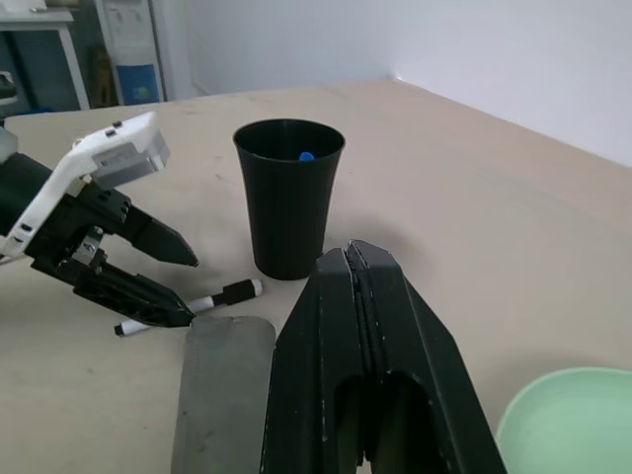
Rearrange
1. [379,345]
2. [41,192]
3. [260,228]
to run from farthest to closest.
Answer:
[260,228]
[41,192]
[379,345]

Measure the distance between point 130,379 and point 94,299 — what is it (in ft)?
0.181

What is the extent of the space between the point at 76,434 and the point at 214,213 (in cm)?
22.5

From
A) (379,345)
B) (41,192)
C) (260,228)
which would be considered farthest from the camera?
(260,228)

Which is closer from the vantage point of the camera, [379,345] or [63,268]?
[379,345]

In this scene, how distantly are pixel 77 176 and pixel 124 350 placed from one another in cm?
11.7

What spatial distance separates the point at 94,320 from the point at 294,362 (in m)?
0.266

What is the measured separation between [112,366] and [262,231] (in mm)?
135

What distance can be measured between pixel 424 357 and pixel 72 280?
0.228 meters

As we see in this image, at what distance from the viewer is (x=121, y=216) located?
248mm

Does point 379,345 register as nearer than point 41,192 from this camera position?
Yes

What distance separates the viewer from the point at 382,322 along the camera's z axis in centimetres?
6.5

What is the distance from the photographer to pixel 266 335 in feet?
0.814

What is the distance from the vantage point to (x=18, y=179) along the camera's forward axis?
0.707 feet

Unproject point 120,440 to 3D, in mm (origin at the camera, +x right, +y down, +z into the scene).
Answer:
(-102, 111, 210)

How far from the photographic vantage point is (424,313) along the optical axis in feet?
0.229

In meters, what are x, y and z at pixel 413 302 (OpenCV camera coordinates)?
(0.019, 0.012, 0.071)

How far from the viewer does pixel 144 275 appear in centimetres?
31.6

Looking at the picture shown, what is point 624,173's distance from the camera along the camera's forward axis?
21.07 inches

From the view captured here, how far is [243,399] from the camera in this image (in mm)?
211

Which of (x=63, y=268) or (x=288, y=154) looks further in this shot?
(x=288, y=154)

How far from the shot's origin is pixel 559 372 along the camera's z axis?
0.768 ft

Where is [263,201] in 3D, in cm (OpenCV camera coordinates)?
(-3.1, -2.5, 27.5)
